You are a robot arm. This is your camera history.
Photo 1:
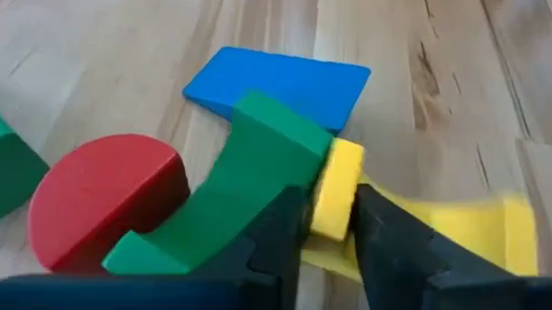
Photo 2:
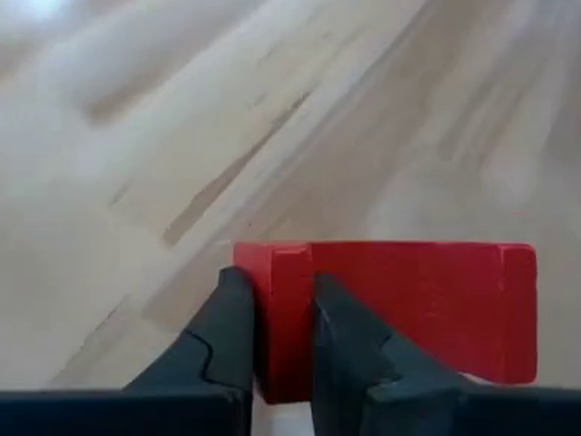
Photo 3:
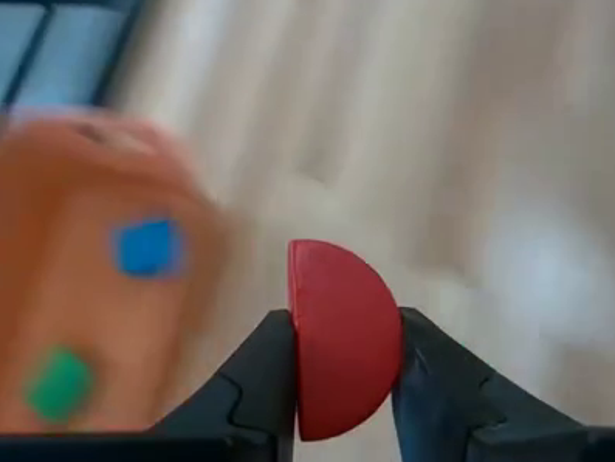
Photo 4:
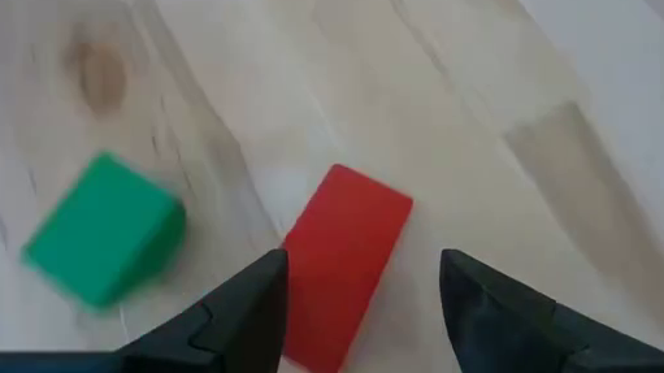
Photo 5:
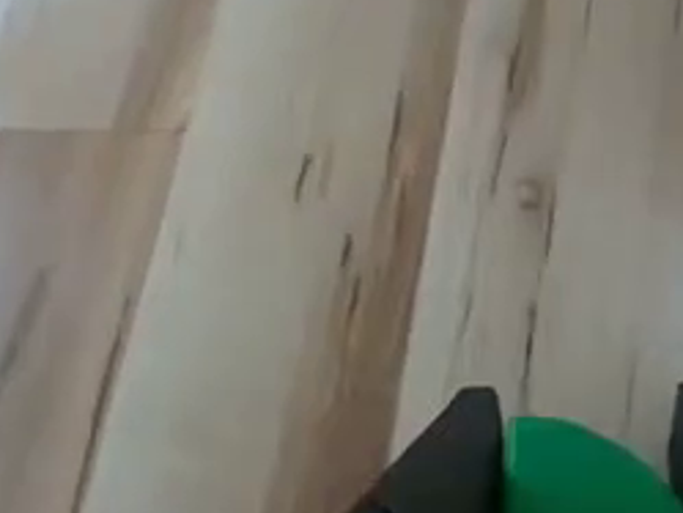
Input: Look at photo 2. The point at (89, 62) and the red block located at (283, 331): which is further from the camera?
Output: point at (89, 62)
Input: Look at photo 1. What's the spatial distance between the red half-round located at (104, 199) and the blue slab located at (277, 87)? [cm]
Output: 6.4
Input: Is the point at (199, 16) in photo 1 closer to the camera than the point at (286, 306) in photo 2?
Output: No
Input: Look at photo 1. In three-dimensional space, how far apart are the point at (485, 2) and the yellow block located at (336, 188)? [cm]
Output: 16.1
